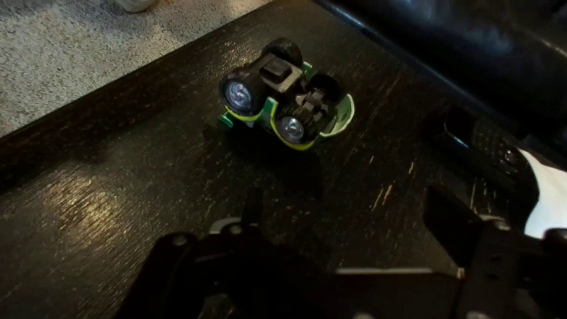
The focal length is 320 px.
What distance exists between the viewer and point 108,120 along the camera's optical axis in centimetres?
19.9

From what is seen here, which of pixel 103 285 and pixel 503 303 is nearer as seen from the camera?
pixel 503 303

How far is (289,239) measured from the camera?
0.639 ft

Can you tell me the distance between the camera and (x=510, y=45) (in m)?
0.576

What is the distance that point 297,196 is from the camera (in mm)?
214

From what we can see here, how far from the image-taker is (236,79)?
7.92 inches

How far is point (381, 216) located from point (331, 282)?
157 millimetres

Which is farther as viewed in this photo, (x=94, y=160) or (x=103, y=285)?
(x=94, y=160)

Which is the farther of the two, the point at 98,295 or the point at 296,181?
the point at 296,181

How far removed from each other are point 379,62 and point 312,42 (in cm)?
7.9

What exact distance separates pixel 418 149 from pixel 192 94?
196 mm

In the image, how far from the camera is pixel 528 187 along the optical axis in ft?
0.950

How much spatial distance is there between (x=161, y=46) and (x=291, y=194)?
2.490ft

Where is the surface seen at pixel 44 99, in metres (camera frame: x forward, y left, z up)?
(0.632, 0.468, 0.122)

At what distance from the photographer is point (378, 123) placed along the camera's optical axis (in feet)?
0.945

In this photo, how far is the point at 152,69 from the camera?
23.3cm

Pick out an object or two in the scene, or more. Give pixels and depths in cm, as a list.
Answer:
- black remote (491, 151): 29.7 cm
- toy car (305, 102): 20.6 cm

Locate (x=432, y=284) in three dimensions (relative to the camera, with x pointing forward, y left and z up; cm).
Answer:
(9.1, -4.1, -3.4)
